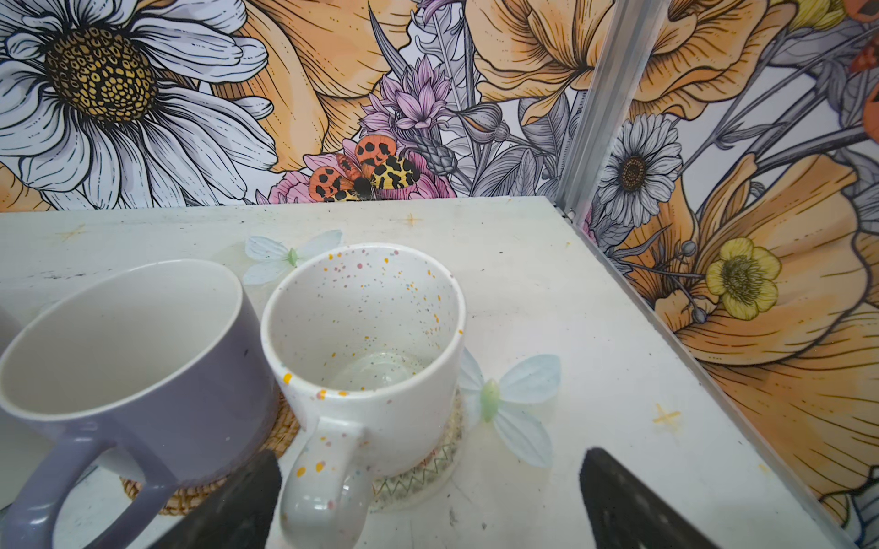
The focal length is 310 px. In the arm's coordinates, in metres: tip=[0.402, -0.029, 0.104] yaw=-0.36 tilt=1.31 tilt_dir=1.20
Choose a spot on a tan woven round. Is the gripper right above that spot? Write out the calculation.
Tan woven round: pixel (187, 498)
Where the gripper would land: (428, 541)
Error right in the picture ≈ -0.133 m
Error up in the picture ≈ 0.016 m
Picture right, in the arm's axes = (cos(yaw), sin(yaw)) = (cos(-0.36), sin(-0.36)) = (0.936, -0.352)
Picture up, in the arm's axes = (-sin(yaw), cos(yaw)) = (0.352, 0.936)
Move = error right · picture right + error up · picture up = -0.133 · (0.936, -0.352) + 0.016 · (0.352, 0.936) = (-0.119, 0.062) m
Goal = tip + move = (0.402, -0.029) + (-0.119, 0.062) = (0.283, 0.033) m
Distance to move = √((-0.119)² + 0.062²) = 0.134 m
Lined up (within 0.02 m)? 0.134 ≥ 0.02, so no
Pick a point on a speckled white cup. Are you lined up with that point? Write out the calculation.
Speckled white cup: pixel (364, 317)
Where the gripper would land: (428, 541)
Error right in the picture ≈ -0.044 m
Error up in the picture ≈ 0.098 m
Picture right, in the arm's axes = (cos(yaw), sin(yaw)) = (cos(-0.36), sin(-0.36)) = (0.936, -0.352)
Picture up, in the arm's axes = (-sin(yaw), cos(yaw)) = (0.352, 0.936)
Move = error right · picture right + error up · picture up = -0.044 · (0.936, -0.352) + 0.098 · (0.352, 0.936) = (-0.007, 0.107) m
Goal = tip + move = (0.402, -0.029) + (-0.007, 0.107) = (0.395, 0.078) m
Distance to move = √((-0.007)² + 0.107²) = 0.107 m
Lined up (within 0.02 m)? 0.107 ≥ 0.02, so no
